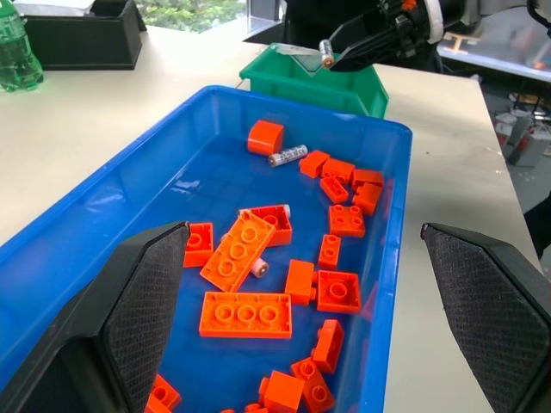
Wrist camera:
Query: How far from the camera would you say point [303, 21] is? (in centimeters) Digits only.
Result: 75.8
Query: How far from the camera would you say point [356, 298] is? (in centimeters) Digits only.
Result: 23.7
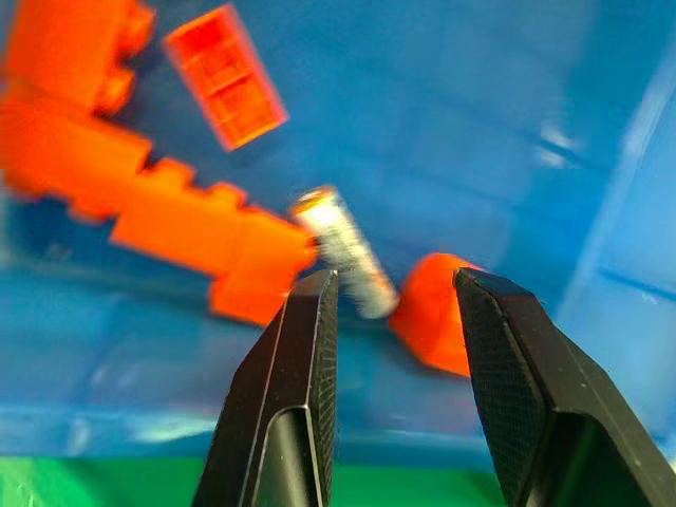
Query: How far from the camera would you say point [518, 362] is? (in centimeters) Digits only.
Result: 6.6
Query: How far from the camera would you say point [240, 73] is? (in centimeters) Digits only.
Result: 11.1
